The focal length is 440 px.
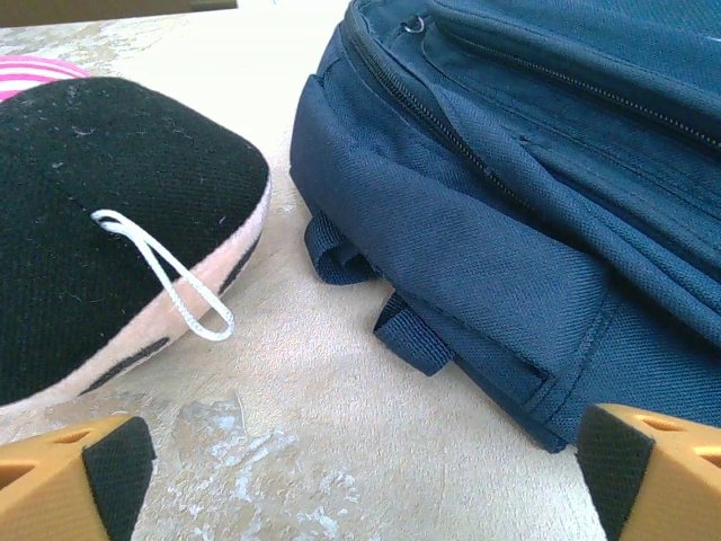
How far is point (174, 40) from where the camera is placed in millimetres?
339

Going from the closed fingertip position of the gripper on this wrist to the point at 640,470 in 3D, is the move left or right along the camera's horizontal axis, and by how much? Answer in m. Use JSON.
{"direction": "right", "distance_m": 0.048}

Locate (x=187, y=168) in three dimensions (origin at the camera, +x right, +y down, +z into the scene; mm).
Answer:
(-53, -31, 137)

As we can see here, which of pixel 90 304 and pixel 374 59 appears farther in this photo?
pixel 374 59

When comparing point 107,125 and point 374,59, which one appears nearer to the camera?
point 107,125

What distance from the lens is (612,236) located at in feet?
0.412

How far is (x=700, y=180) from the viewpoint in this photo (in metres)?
0.126

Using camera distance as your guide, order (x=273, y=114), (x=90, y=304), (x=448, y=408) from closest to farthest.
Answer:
1. (x=90, y=304)
2. (x=448, y=408)
3. (x=273, y=114)

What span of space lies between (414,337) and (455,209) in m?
0.049

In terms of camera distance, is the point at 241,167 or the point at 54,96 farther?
the point at 241,167

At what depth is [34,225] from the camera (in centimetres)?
10.7

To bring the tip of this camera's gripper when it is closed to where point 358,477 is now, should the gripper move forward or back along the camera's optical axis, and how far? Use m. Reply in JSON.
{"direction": "forward", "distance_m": 0.049}

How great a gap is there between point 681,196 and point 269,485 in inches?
6.10

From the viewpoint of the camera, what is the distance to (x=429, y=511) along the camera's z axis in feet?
0.446

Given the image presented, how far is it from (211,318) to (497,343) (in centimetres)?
11.2

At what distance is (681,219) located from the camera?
12.5cm

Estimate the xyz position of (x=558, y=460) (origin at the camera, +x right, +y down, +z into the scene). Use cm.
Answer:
(6.7, 6.4, 14.4)

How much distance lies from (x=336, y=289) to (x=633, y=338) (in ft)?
0.358

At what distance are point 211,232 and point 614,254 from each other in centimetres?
12.0

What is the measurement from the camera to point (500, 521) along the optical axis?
13.4 cm

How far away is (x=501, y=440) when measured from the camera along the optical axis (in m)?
0.148

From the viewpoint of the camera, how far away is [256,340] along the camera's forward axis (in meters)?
0.175

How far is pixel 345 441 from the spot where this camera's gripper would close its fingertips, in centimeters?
6.2

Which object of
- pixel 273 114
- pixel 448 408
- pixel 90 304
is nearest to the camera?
pixel 90 304

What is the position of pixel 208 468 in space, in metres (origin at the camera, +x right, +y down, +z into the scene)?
(-0.049, 0.067, 0.146)

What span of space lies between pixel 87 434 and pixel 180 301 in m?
0.055

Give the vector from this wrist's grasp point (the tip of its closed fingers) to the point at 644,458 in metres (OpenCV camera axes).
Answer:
(0.048, -0.002, -0.021)
